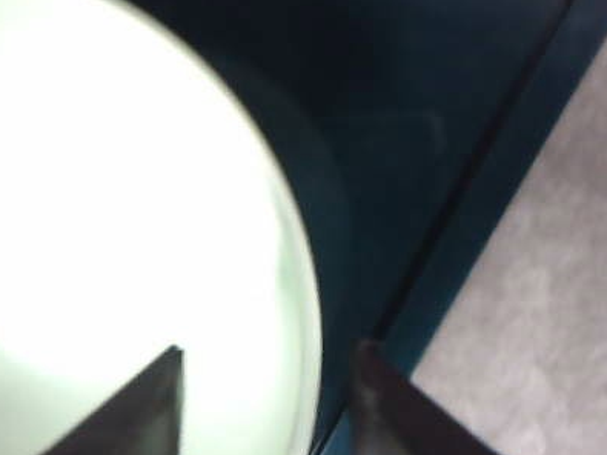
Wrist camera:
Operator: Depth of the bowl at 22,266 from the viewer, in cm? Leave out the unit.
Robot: 17
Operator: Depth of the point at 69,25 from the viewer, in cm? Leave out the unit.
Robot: 13
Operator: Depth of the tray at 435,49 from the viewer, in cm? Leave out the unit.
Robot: 16
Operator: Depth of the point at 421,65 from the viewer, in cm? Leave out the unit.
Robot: 16
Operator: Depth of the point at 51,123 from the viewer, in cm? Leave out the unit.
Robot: 16
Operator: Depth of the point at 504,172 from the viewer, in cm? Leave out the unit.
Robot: 16
